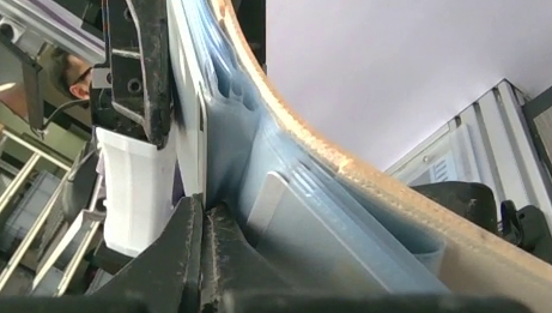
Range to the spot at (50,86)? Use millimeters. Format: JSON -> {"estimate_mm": 648}
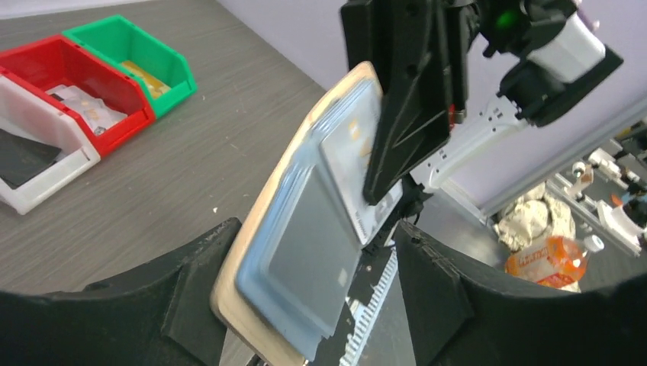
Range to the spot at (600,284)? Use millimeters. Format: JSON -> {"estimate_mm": 997}
